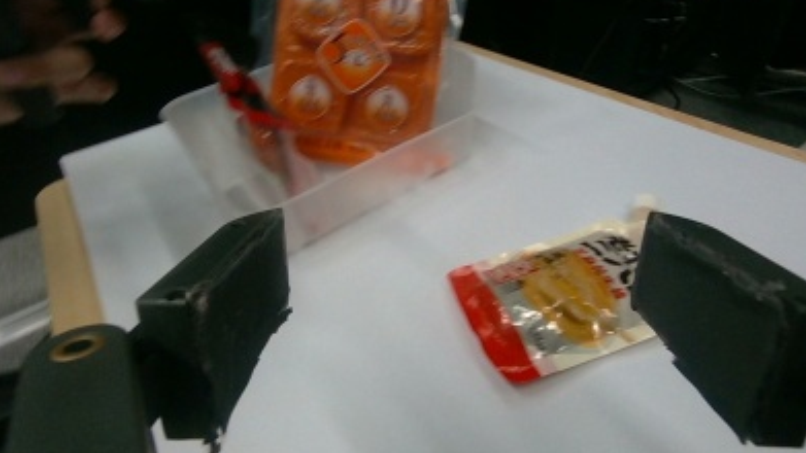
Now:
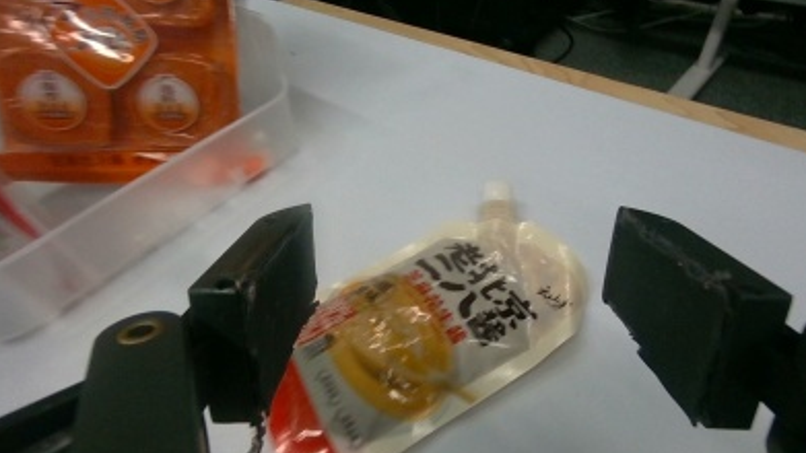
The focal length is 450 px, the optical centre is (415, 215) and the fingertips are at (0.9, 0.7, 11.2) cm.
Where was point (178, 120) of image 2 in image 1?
[390, 121]
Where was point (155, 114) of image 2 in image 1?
[375, 114]
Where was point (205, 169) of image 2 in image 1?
[409, 160]
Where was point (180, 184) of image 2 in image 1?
[395, 166]
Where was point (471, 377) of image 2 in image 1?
[630, 325]
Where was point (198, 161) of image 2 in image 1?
[407, 153]
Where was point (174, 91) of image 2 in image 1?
[393, 99]
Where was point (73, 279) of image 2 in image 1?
[318, 223]
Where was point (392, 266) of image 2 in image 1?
[559, 245]
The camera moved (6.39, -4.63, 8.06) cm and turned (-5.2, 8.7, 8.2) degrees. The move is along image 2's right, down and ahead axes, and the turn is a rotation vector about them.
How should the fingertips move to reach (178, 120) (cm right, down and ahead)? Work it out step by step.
In image 1: (390, 121)
Lens distortion: small
With the camera's turn undone = (390, 121) rotated by (5.2, -8.7, -8.2) degrees = (302, 85)
Shift in x = 302 − 178 = 124 px
Pixels from centre = 302 − 415 = -113 px
Depth = (focal length × move right − pixels from centre × move ahead) / shift = (450 × 6.39 − (-113) × 8.06) / 124 = (2875.5 − (-910.78)) / 124 = 3786.28 / 124 = 30.5 cm
Right of the camera ≈ -16.2 cm
Down from the camera ≈ -6.5 cm
Offset = (right, down, depth) − fingertips = (-16.2, -6.5, 30.5) − (0.9, 0.7, 11.2) = (-17.1, -7.2, 19.3) cm
Between the fingers? no
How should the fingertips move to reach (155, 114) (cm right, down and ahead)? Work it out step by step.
In image 1: (375, 114)
Lens distortion: small
With the camera's turn undone = (375, 114) rotated by (5.2, -8.7, -8.2) degrees = (285, 79)
Shift in x = 285 − 155 = 130 px
Pixels from centre = 285 − 415 = -130 px
Depth = (focal length × move right − pixels from centre × move ahead) / shift = (450 × 6.39 − (-130) × 8.06) / 130 = (2875.5 − (-1047.8)) / 130 = 3923.3 / 130 = 30.2 cm
Right of the camera ≈ -17.6 cm
Down from the camera ≈ -6.9 cm
Offset = (right, down, depth) − fingertips = (-17.6, -6.9, 30.2) − (0.9, 0.7, 11.2) = (-18.5, -7.6, 19.0) cm
Between the fingers? no
